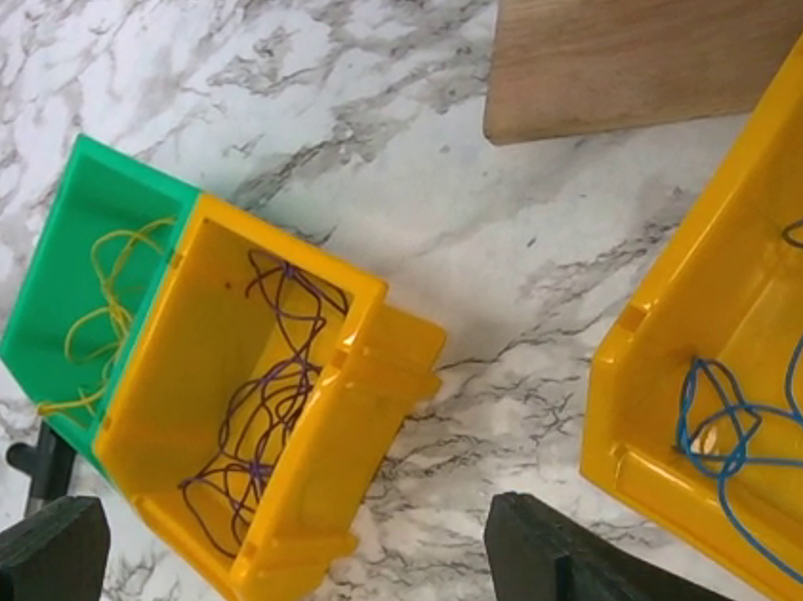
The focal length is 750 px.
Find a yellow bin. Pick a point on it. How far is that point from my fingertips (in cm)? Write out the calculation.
Where the fingertips would meet: at (294, 511), depth ≈ 14.9 cm
Yellow bin: at (208, 340), depth ≈ 38.8 cm
Forward = object depth − fingertip depth = 38.8 − 14.9 = 23.9 cm
Right of the fingertips ≈ -5.4 cm
Down from the fingertips ≈ -5.7 cm
Straight-line distance = √(forward² + right² + down²) = √(23.9² + (-5.4)² + (-5.7)²) = 25.2 cm
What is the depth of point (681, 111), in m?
0.295
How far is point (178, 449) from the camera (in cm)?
40.8
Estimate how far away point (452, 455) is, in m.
0.347
